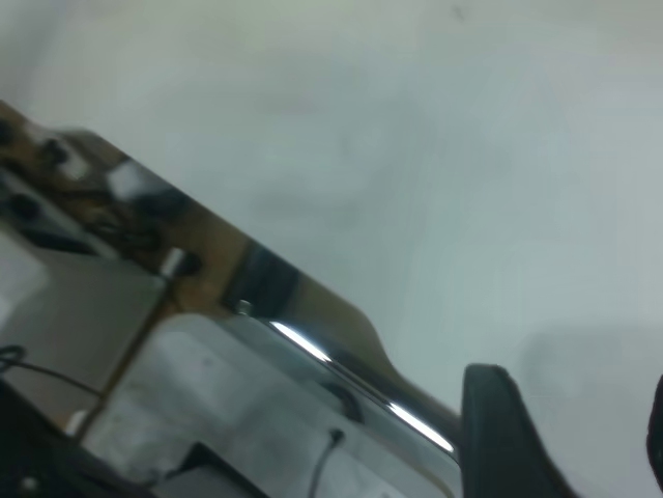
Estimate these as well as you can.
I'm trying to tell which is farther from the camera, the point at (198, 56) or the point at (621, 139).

point at (198, 56)

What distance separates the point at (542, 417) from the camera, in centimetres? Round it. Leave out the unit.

45

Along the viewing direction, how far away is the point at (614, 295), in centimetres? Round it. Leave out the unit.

44

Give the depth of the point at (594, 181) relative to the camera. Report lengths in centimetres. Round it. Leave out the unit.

45

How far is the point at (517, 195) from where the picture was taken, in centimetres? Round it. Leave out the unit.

47

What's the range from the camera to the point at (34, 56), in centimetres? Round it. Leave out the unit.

62

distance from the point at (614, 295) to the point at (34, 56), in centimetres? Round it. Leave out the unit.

56

